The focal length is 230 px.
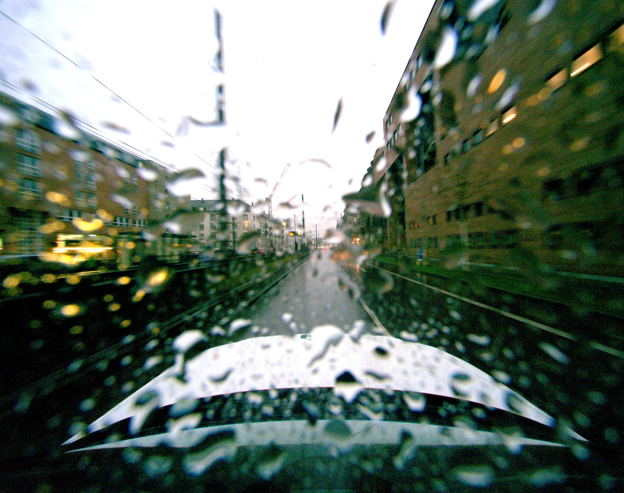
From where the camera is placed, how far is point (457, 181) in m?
11.5

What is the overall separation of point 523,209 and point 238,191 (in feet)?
44.0

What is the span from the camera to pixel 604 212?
8039 millimetres

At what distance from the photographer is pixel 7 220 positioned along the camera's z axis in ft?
83.3

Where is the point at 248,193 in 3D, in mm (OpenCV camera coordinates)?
(-2866, -2146, 9805)

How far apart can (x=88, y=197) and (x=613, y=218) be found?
53.8 meters

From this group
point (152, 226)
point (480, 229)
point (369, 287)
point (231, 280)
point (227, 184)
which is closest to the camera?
point (231, 280)

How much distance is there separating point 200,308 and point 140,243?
59.6ft

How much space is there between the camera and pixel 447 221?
61.1 feet

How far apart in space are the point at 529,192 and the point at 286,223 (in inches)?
664

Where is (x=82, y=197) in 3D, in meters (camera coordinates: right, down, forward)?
(-33.69, -6.80, 33.62)

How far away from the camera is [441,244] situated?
19623 mm

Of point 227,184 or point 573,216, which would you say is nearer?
point 227,184

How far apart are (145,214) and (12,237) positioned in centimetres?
1888

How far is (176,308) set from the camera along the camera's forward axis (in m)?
4.01

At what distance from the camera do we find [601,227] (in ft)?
26.7

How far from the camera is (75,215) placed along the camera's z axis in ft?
107

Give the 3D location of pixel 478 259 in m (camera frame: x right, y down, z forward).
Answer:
(10.36, 0.91, 14.94)

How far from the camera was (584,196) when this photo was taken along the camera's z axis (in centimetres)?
866

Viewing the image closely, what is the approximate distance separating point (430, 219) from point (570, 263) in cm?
1331

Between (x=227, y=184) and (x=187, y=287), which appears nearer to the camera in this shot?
(x=187, y=287)

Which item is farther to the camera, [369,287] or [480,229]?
[480,229]

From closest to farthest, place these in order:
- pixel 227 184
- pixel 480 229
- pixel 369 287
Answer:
pixel 227 184 < pixel 369 287 < pixel 480 229
